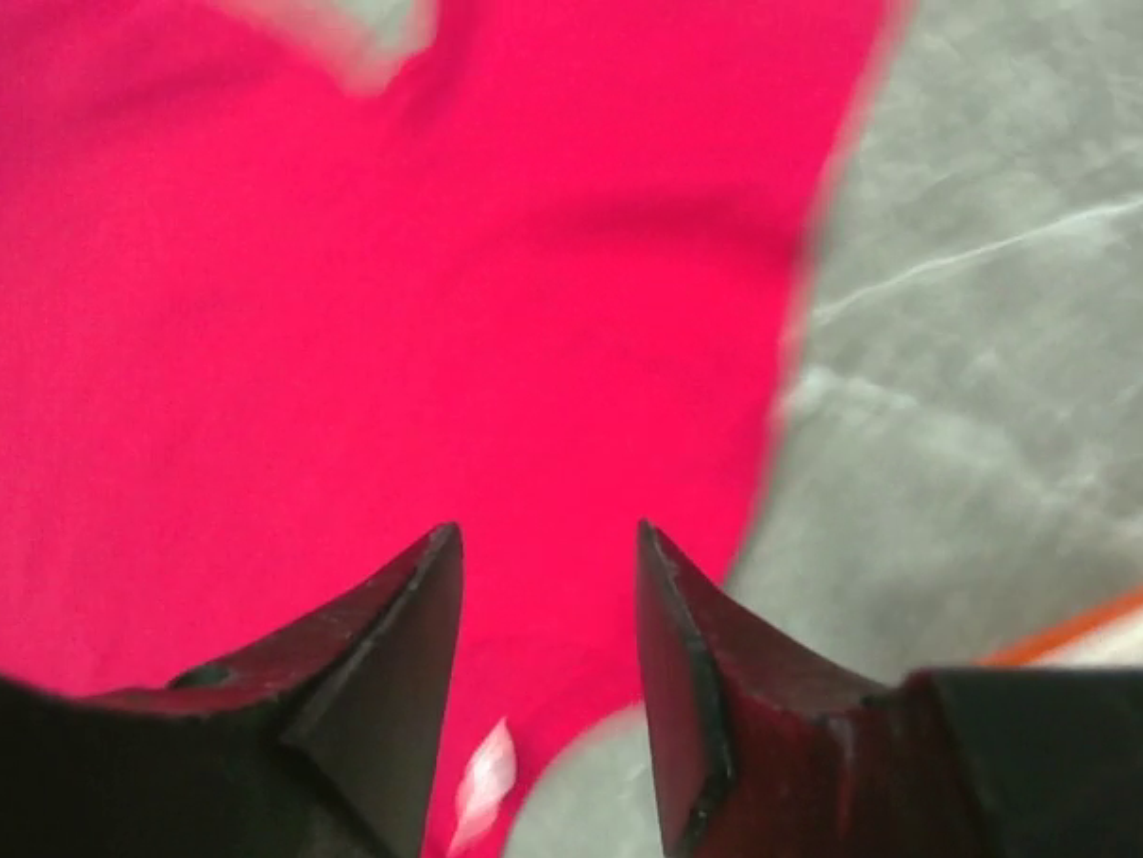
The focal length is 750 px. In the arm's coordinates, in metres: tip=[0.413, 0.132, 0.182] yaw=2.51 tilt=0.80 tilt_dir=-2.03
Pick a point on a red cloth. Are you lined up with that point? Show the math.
Red cloth: at (286, 322)
Going straight down, the gripper lands at: (631, 458)
Offset right in the image ≈ -0.156 m
Offset up in the image ≈ 0.058 m
Image right, in the arm's axes = (cos(yaw), sin(yaw)) = (cos(2.51), sin(2.51)) = (-0.807, 0.590)
Image up, in the arm's axes = (-sin(yaw), cos(yaw)) = (-0.590, -0.807)
Move = offset right × image right + offset up × image up = -0.156 × (-0.807, 0.590) + 0.058 × (-0.590, -0.807) = (0.092, -0.139) m
Target = tip + move = (0.413, 0.132) + (0.092, -0.139) = (0.505, -0.007) m
Length of the move = √(0.092² + (-0.139)²) = 0.167 m
Lined up (within 0.02 m)? 0.167 ≥ 0.02, so no
